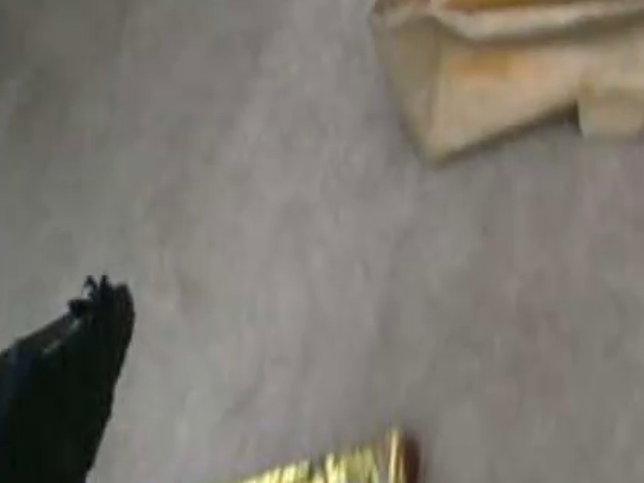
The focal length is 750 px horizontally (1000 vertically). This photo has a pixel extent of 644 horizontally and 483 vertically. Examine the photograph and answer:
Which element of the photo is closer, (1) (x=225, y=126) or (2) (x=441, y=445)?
(2) (x=441, y=445)

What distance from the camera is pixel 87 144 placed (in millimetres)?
539

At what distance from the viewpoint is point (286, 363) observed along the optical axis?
1.353 ft

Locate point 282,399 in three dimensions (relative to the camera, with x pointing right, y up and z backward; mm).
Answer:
(-21, -65, -404)

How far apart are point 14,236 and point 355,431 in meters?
0.28

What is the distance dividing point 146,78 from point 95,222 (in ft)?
0.30

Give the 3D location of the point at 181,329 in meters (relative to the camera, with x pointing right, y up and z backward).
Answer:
(-0.082, -0.040, -0.446)

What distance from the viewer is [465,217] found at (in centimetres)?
41.0

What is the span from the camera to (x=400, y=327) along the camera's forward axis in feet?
1.30

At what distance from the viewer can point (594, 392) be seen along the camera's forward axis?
0.35 meters

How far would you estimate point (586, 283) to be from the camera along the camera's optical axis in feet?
1.21

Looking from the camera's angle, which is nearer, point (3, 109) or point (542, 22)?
point (542, 22)

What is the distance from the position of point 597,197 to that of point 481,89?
3.05 inches

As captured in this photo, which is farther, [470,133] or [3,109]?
[3,109]

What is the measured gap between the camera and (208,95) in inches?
20.37

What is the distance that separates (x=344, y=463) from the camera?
1.168 ft

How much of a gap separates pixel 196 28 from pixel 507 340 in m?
0.30

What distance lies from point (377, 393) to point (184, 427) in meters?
0.11

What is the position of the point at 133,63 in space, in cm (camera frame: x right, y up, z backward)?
(-13.5, 9.6, -55.8)

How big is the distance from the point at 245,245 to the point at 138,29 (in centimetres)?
18.8

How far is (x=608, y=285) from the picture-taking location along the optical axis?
366 mm
